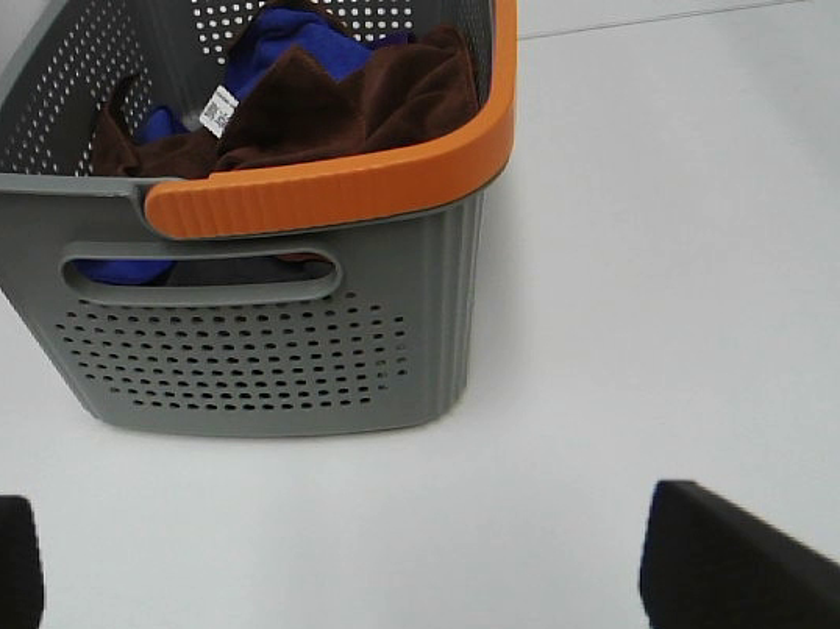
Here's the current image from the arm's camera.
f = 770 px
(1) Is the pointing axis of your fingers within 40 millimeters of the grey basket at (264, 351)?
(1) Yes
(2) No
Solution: (2) No
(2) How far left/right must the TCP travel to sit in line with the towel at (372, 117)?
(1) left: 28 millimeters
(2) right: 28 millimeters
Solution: (2) right: 28 millimeters
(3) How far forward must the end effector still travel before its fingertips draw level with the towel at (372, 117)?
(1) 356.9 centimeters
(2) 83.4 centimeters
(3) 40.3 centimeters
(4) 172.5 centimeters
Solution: (3) 40.3 centimeters
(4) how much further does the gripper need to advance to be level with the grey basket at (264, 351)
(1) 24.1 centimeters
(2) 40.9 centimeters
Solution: (1) 24.1 centimeters
